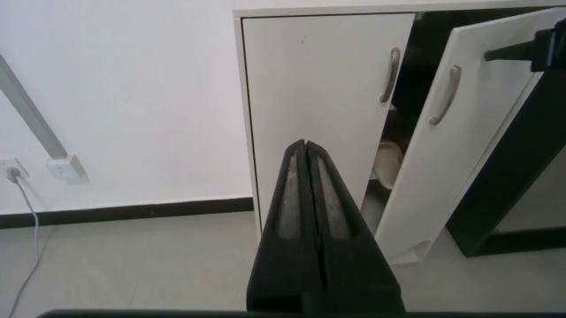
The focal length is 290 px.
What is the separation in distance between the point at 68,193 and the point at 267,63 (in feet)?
3.309

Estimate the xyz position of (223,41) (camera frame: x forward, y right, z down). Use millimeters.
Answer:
(764, -151, -318)

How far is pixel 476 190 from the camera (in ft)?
3.266

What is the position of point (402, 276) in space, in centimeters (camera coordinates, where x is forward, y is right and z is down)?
(105.0, 44.7, 41.8)

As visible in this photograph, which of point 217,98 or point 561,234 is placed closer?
point 217,98

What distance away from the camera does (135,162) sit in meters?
1.006

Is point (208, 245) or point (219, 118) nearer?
point (219, 118)

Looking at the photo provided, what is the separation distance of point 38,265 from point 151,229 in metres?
0.400

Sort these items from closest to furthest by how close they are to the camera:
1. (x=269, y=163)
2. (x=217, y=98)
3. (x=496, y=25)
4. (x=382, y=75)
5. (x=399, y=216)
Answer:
(x=496, y=25)
(x=382, y=75)
(x=269, y=163)
(x=399, y=216)
(x=217, y=98)

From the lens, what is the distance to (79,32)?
721mm

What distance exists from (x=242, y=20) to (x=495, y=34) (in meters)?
0.392

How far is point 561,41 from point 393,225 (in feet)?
1.736

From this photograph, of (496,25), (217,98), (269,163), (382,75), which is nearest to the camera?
(496,25)

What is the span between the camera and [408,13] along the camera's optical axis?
0.462 m

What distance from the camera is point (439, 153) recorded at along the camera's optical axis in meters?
0.607

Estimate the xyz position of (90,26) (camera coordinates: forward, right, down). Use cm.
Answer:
(71.3, -46.9, -33.8)

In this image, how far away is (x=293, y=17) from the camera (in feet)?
1.440

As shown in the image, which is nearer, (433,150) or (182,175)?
(433,150)

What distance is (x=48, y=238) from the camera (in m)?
1.124

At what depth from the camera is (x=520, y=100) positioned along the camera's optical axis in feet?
1.939

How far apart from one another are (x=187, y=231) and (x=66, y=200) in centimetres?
46.3

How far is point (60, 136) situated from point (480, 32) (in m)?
1.108

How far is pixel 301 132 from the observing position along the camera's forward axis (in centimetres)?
59.2
